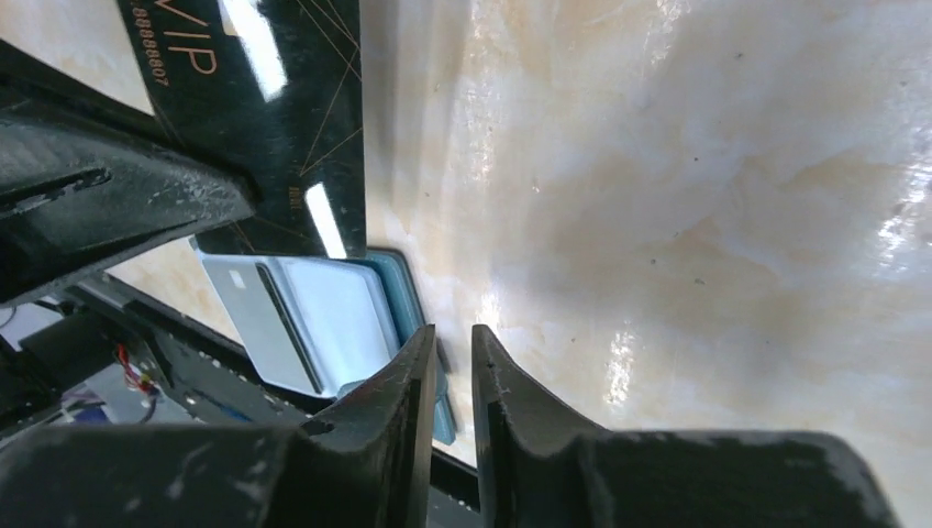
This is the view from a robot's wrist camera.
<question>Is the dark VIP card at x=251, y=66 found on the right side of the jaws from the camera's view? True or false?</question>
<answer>False</answer>
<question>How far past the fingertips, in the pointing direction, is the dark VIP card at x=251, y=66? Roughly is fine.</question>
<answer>Approximately 0.03m</answer>
